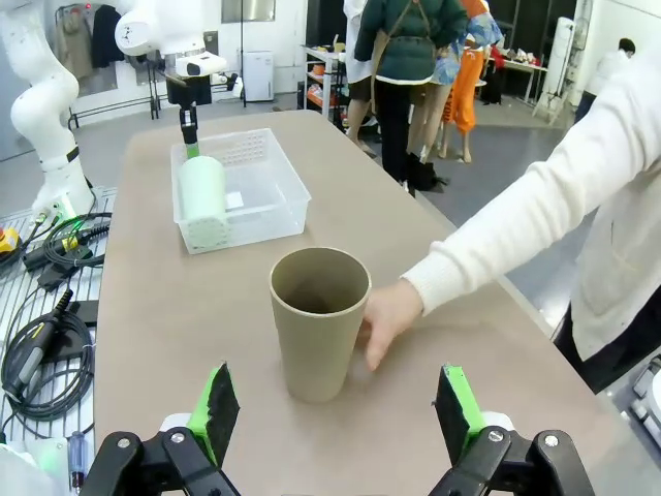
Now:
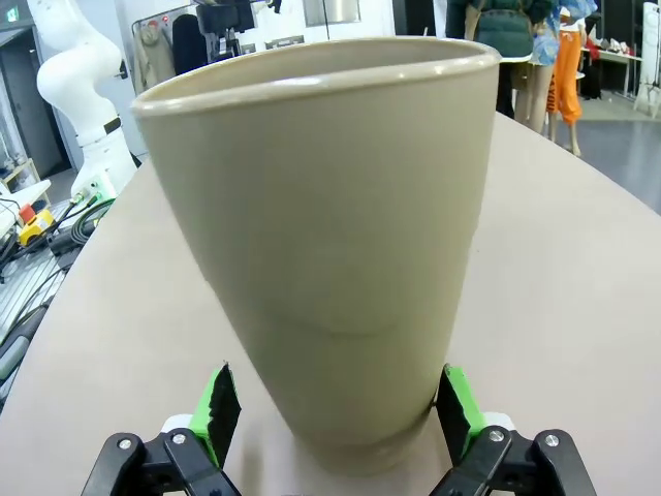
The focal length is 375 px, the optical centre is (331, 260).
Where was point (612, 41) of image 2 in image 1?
[519, 52]
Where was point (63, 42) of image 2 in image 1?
[32, 75]
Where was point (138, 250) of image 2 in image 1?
[152, 287]
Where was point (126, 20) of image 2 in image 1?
[51, 8]
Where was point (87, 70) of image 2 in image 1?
[54, 105]
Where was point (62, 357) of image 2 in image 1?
[128, 363]
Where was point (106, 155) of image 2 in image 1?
[67, 180]
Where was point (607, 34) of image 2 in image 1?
[516, 44]
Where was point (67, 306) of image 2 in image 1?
[113, 329]
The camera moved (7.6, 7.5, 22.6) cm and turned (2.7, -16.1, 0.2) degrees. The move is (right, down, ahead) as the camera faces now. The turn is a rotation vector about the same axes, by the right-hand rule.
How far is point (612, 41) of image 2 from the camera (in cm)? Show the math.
Same point in image 1: (519, 52)
Lens distortion: too large to triangulate
Depth ≈ 323.2 cm
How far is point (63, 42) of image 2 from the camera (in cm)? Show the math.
Same point in image 1: (32, 75)
Lens distortion: too large to triangulate
Depth ≈ 56.8 cm
